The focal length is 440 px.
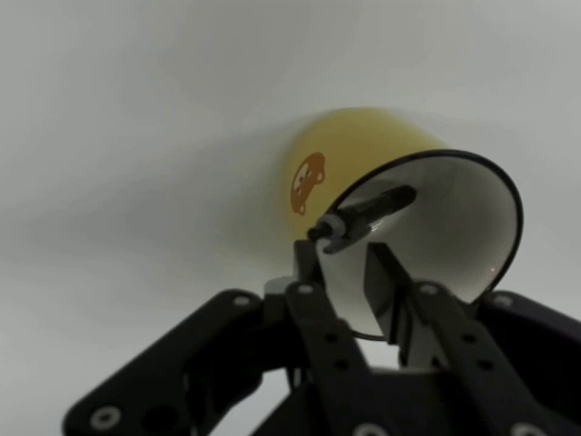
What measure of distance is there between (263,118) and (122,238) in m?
0.106

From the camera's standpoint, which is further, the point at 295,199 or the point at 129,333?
the point at 129,333

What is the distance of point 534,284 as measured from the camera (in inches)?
13.64

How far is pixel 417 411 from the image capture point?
87 millimetres

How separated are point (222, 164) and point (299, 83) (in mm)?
59

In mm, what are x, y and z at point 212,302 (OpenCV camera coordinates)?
(-21, 23, 119)

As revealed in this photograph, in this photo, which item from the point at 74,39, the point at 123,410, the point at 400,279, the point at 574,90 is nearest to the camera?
the point at 123,410

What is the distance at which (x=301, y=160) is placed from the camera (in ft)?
0.748

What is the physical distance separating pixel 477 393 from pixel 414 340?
0.041m

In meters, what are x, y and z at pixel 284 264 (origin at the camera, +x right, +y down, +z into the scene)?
(-0.004, 0.030, 0.286)

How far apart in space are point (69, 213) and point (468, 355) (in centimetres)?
21.4

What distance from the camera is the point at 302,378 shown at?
0.332 feet

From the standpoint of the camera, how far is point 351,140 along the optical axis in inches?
7.89

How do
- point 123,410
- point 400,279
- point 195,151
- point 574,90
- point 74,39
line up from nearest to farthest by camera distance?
point 123,410
point 400,279
point 74,39
point 195,151
point 574,90

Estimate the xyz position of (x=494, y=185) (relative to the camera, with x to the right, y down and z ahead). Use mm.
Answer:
(87, -14, 196)

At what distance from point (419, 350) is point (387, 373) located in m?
0.022

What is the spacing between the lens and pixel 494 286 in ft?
0.716

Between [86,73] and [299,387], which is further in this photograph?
[86,73]

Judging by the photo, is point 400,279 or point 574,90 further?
point 574,90

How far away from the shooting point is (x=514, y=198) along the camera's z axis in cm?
19.2

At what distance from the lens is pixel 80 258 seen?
251 millimetres

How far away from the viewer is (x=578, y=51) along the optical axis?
254 mm

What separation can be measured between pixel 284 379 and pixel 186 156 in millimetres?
198
